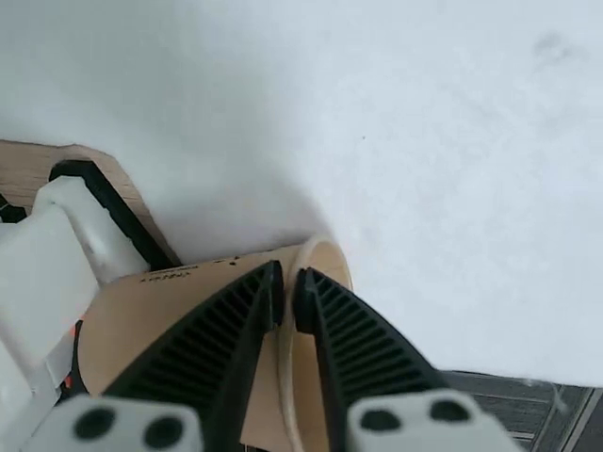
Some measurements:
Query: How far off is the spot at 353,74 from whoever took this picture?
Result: 14.1 centimetres.
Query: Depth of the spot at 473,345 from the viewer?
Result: Depth: 19.2 centimetres.
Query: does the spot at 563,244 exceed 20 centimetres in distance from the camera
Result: no
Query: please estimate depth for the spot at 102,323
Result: 16.8 centimetres, roughly.
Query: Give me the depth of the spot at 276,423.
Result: I'd estimate 13.2 centimetres.
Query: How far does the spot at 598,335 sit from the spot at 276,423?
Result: It's about 14.5 centimetres.
